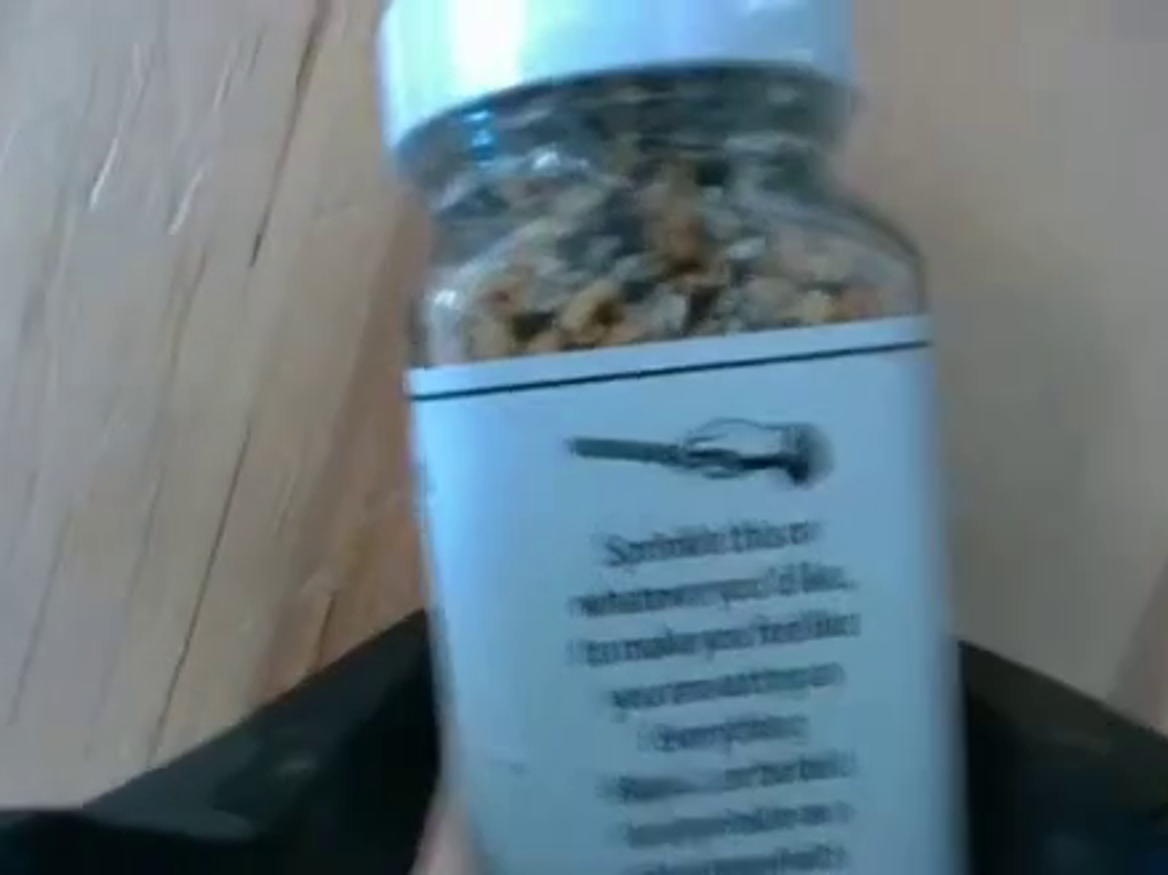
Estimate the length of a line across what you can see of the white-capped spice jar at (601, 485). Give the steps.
Real size ≈ 4.4 cm
Edge pixels: (421, 501), (934, 457)
Size in pixels = √((934 − 421)² + (501 − 457)²) = 515 px
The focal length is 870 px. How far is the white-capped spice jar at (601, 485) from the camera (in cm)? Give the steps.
Distance from the camera = focal length × real size ÷ size in pixels = 870 × 4.4 ÷ 515 = 7.4 cm
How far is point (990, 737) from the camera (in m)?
0.073
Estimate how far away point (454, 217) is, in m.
0.077
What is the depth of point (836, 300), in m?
0.069
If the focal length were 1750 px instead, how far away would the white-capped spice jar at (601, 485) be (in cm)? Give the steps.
Distance from the camera = focal length × real size ÷ size in pixels = 1750 × 4.4 ÷ 515 = 15.0 cm
